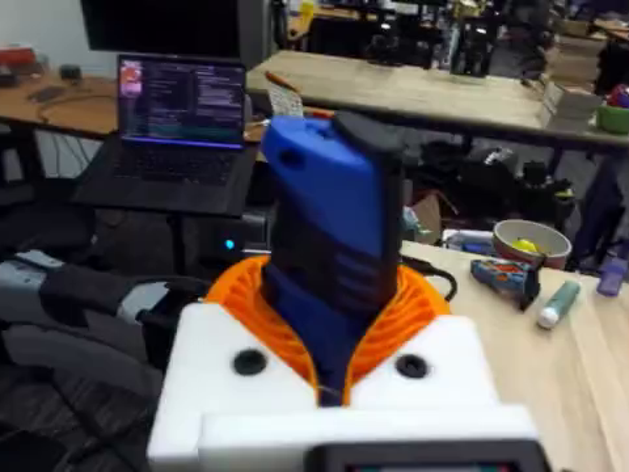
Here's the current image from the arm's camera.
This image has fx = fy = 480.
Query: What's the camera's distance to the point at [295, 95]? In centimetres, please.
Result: 154.4
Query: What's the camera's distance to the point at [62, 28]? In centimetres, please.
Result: 233.9
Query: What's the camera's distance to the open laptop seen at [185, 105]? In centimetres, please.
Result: 114.6
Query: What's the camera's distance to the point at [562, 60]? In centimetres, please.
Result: 225.1
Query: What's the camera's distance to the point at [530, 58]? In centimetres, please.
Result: 468.4
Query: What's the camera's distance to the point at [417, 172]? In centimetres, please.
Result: 280.3
